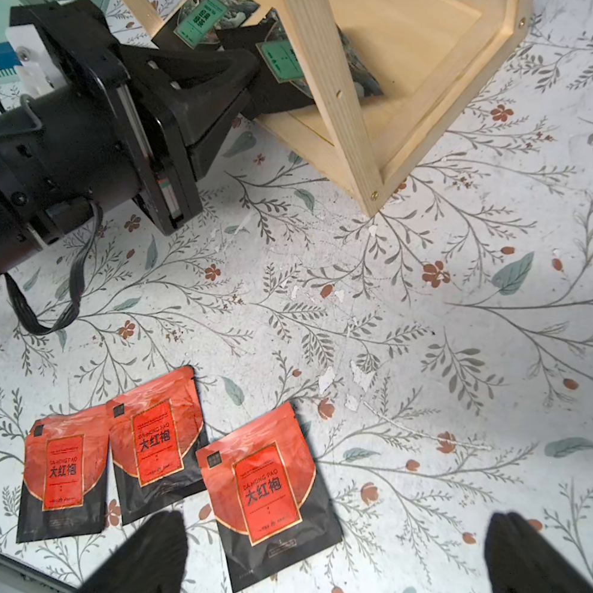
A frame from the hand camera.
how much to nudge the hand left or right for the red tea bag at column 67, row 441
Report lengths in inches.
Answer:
8.7 to the left
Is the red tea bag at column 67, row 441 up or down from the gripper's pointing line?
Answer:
down
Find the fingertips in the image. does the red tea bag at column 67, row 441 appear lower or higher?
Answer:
higher
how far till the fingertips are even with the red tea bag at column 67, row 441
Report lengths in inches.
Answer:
7.1
